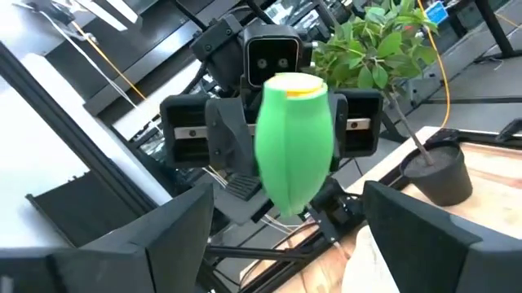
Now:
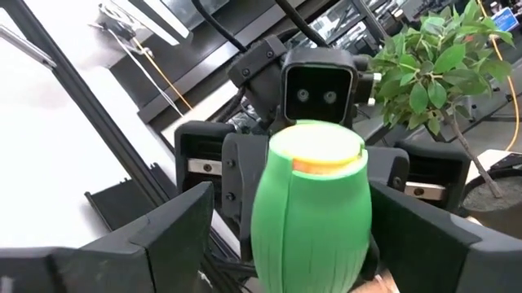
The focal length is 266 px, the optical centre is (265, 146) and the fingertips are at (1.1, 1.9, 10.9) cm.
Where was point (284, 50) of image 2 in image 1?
[240, 28]
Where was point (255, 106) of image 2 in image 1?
[217, 78]
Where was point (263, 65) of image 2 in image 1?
[222, 42]
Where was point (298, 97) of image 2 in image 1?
[258, 65]
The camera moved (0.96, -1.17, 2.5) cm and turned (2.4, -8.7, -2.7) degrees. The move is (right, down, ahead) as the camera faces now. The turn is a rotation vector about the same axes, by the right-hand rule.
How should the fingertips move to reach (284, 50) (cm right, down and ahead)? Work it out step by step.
Match in image 1: (240, 28)
Lens distortion: small
Corrected for the turn = (240, 28) rotated by (-2.4, 8.7, 2.7) degrees = (286, 41)
Shift in y = 41 - 50 = -9 px, too small to triangulate
Depth ≈ 23.7 cm
Right of the camera = (x - centre x) · depth / focal length = (284 - 265) · 23.7 / 266 = 1.7 cm
Down from the camera = (y - centre y) · depth / focal length = (50 - 146) · 23.7 / 266 = -8.6 cm
From the fingertips = (right, down, depth) - fingertips = (1.7, -8.6, 23.7) - (1.1, 1.9, 10.9) = (0.6, -10.5, 12.8) cm
Would closing now pinch that exact spot? no
